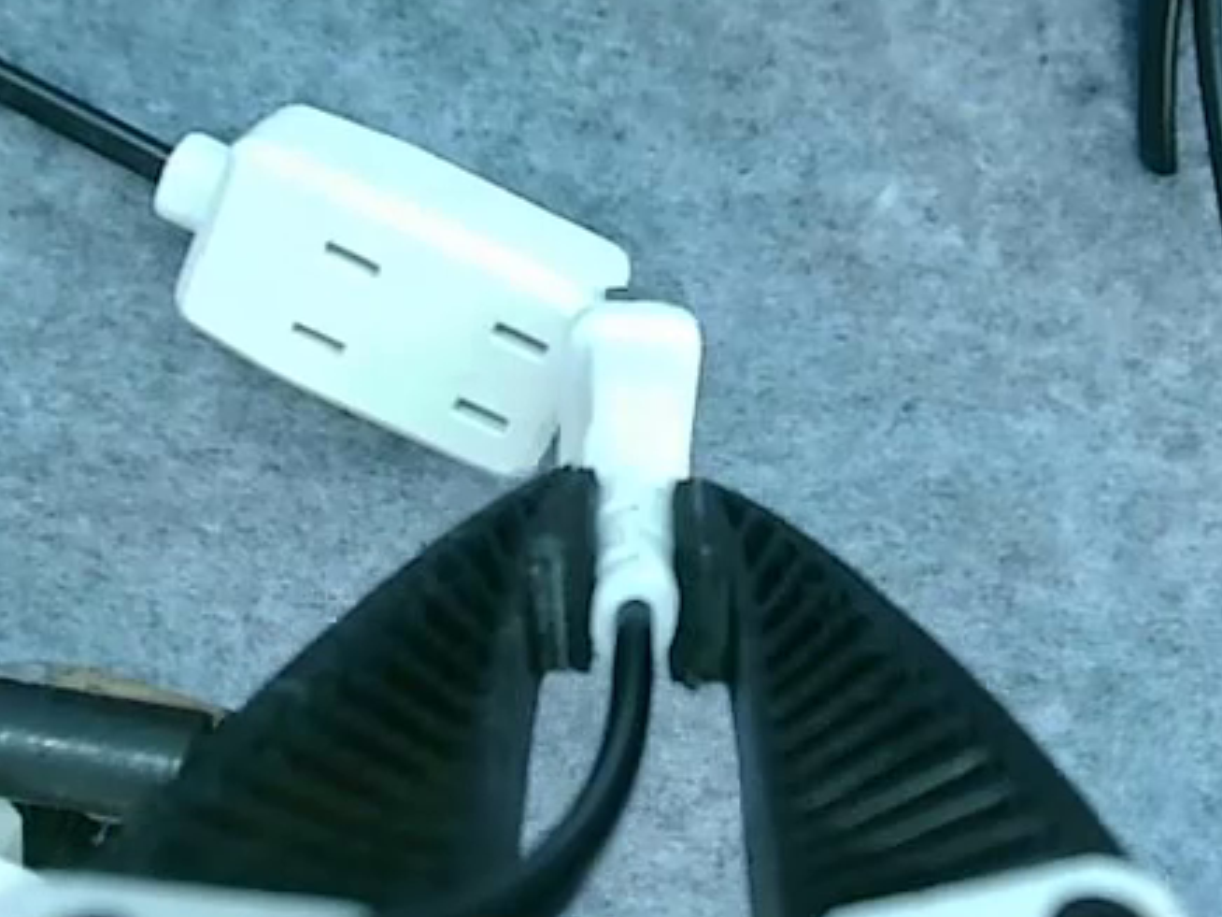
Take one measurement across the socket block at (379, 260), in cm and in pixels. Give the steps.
Physical size ≈ 3.2 cm
Edges: (316, 394), (429, 155)
Size in pixels = √((429 - 316)² + (394 - 155)²) = 264 px
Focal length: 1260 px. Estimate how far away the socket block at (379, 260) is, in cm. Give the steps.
Distance = focal length · physical size / size in pixels = 1260 · 3.2 / 264 = 15.3 cm
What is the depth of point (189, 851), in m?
0.08
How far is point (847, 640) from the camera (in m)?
0.10
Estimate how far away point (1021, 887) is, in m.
0.08
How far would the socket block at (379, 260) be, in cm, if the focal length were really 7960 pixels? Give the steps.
Distance = focal length · physical size / size in pixels = 7960 · 3.2 / 264 = 96.5 cm
